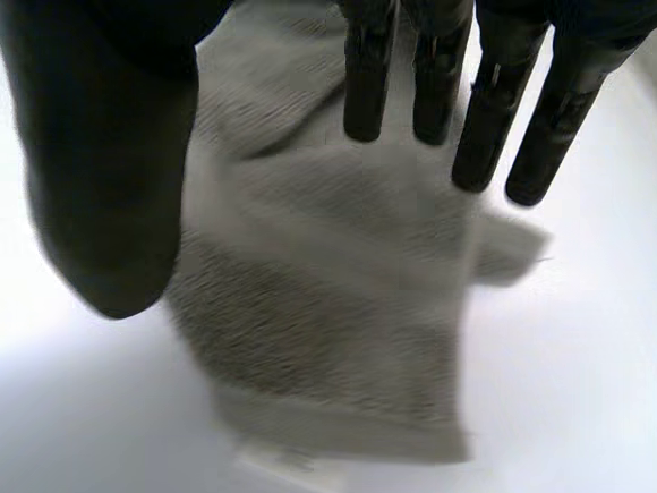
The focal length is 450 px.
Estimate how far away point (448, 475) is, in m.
0.215
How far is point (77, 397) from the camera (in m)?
0.175
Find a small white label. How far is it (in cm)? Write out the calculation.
Location: (296, 465)
Opposite edges: (241, 446), (345, 483)
Apparent size = sqrt((345 - 241)^2 + (483 - 446)^2) = 110 px
Actual size: about 4.8 cm
Distance = focal length * actual size / apparent size = 450 * 4.8 / 110 = 19.6 cm
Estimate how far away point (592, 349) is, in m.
0.304
